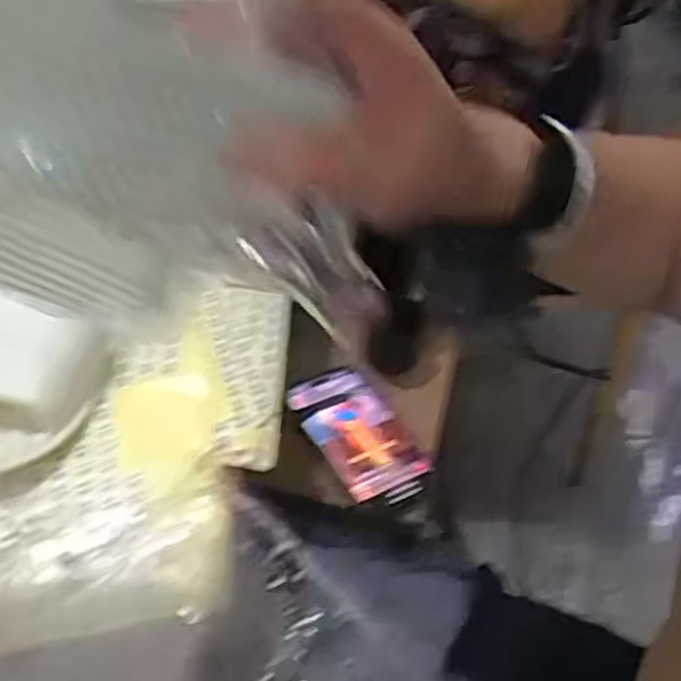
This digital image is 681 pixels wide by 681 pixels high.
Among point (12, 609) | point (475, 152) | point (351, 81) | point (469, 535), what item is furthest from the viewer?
point (469, 535)

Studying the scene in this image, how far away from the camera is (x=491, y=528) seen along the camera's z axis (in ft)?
4.17

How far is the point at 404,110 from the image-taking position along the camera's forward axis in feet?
0.93

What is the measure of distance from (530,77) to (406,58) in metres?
0.85

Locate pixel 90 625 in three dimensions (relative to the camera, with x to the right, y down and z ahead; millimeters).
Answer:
(-128, 147, 426)

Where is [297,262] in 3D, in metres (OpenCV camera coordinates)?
(-0.017, -0.030, 0.318)

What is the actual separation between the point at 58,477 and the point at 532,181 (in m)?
0.32

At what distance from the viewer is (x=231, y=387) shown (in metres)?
0.56

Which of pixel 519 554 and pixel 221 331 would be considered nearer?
pixel 221 331

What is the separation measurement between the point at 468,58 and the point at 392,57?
2.530 feet

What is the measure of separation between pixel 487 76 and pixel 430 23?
0.11 metres

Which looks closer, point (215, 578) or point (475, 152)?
point (475, 152)

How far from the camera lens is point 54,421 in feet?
1.70

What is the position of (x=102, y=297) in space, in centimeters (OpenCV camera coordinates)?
(-10.2, -1.9, 35.2)

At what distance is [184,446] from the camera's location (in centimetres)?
52.1

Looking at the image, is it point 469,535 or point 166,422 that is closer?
point 166,422

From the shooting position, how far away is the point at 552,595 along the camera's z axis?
125.6cm

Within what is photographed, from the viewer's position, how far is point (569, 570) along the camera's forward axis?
127.1cm

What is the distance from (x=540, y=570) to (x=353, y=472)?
66.0 centimetres

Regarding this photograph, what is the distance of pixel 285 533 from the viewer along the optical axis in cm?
45.3

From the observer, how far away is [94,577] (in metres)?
0.44

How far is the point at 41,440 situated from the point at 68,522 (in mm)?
57

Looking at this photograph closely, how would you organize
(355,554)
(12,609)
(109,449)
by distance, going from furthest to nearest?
(355,554) → (109,449) → (12,609)
